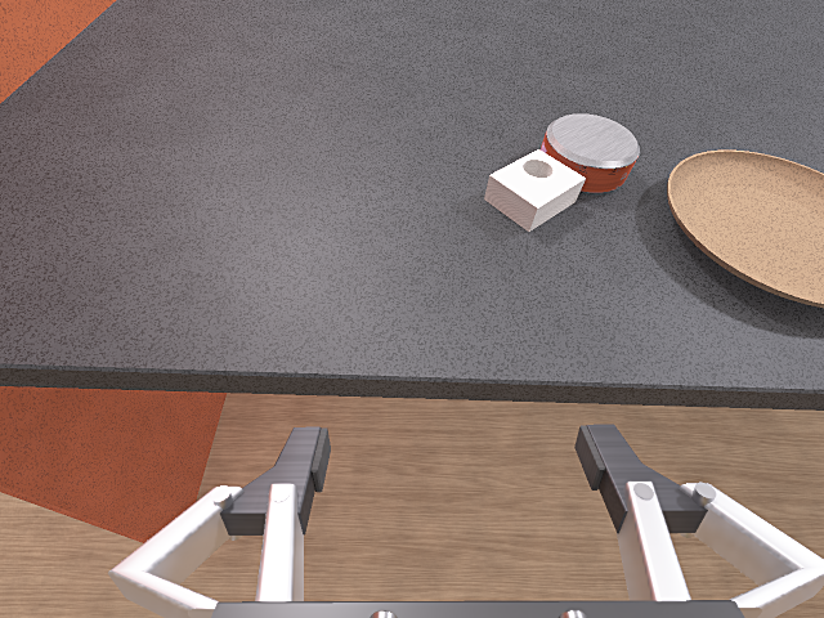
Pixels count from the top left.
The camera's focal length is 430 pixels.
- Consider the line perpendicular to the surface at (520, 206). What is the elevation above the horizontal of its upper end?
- 1°
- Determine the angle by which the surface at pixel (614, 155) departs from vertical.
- 88°
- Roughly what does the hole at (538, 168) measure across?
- 26 mm
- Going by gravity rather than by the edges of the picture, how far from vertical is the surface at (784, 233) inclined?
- 90°
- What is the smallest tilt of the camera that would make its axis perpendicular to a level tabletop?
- 37°
